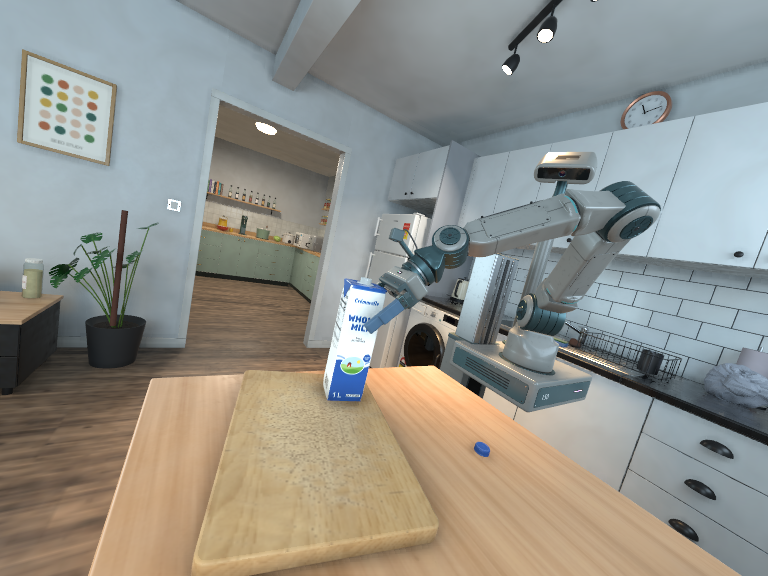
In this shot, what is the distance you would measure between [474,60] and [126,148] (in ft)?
8.260

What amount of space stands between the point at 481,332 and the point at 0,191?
2.969m

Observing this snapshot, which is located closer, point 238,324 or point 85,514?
point 85,514

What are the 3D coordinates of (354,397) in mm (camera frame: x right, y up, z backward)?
(-56, -208, -541)

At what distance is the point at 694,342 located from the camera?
1.551 metres

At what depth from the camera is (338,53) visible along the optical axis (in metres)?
2.171

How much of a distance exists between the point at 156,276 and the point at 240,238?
3.376m

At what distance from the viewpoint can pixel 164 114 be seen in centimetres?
210.5

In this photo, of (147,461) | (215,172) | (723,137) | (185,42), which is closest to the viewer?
(147,461)

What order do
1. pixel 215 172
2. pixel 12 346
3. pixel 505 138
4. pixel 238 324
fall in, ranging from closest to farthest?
pixel 12 346 < pixel 505 138 < pixel 238 324 < pixel 215 172

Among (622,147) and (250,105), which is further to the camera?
(250,105)

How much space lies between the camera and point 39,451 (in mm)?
1278

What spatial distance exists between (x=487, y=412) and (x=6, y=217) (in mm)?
3003

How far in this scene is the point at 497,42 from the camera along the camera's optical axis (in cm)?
173.2

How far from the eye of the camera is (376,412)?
1.719 ft

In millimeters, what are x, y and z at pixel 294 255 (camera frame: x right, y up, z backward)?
(-1915, 696, -6096)

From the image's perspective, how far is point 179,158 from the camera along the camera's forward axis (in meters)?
2.206

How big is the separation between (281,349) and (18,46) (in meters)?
2.663

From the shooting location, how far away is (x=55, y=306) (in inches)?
72.70

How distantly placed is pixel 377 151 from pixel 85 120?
2257mm

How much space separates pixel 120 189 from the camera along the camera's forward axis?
2074 millimetres

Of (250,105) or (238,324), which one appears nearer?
(250,105)

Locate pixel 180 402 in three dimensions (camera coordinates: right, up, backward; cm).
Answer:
(-33.2, -18.7, -46.5)
